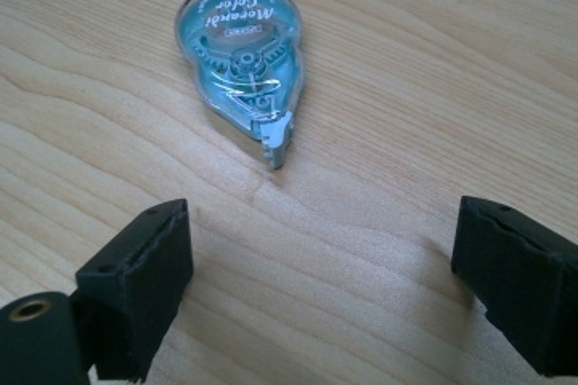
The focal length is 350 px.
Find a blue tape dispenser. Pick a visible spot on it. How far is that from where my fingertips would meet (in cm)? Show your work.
Where the fingertips would meet: at (319, 212), depth ≈ 11.2 cm
Blue tape dispenser: at (243, 64), depth ≈ 12.7 cm
Forward = object depth - fingertip depth = 12.7 - 11.2 = 1.5 cm
Right of the fingertips ≈ -2.6 cm
Down from the fingertips ≈ -5.3 cm
Total distance = √(forward² + right² + down²) = √(1.5² + (-2.6)² + (-5.3)²) = 6.1 cm
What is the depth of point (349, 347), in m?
0.09
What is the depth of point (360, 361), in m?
0.09
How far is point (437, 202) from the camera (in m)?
0.11
